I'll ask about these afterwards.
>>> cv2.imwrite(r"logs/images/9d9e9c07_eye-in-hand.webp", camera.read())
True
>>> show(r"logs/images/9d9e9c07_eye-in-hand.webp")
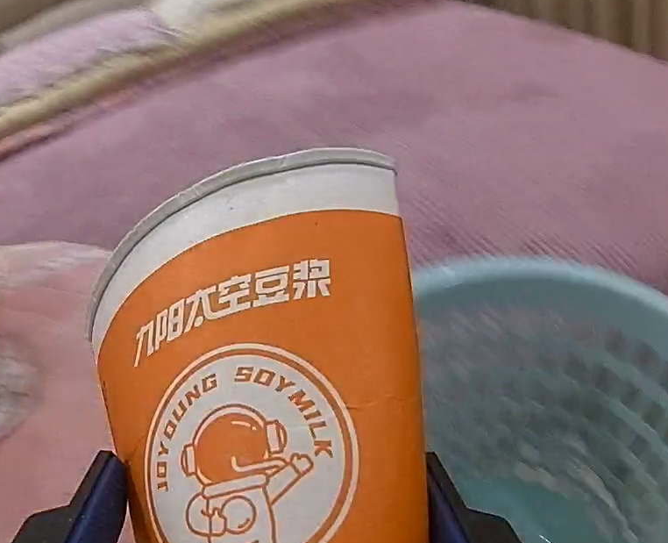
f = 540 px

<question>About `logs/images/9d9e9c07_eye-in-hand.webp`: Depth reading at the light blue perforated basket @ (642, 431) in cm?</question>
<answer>28</answer>
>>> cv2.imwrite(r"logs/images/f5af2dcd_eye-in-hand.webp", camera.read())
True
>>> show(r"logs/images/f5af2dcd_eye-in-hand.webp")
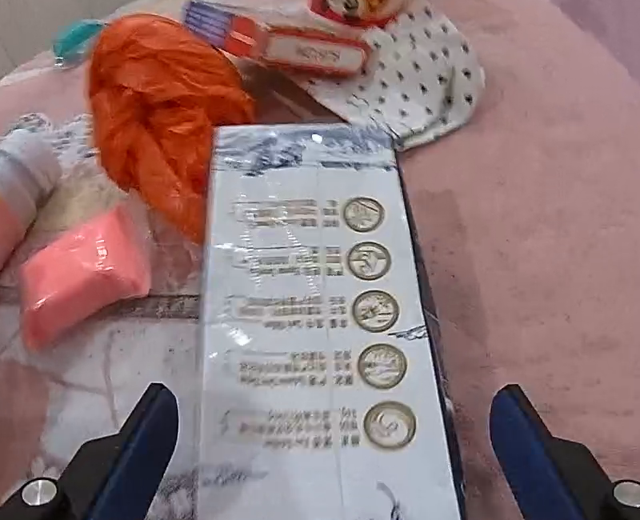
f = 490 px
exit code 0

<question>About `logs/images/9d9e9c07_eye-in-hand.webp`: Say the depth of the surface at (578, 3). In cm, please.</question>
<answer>170</answer>
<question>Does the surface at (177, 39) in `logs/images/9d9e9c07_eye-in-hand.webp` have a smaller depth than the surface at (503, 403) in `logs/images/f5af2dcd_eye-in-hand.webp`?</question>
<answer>no</answer>
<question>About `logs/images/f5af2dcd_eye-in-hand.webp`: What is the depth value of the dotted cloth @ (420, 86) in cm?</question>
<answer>20</answer>
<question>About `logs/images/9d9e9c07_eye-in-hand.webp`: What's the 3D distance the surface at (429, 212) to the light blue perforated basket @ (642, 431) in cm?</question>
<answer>43</answer>
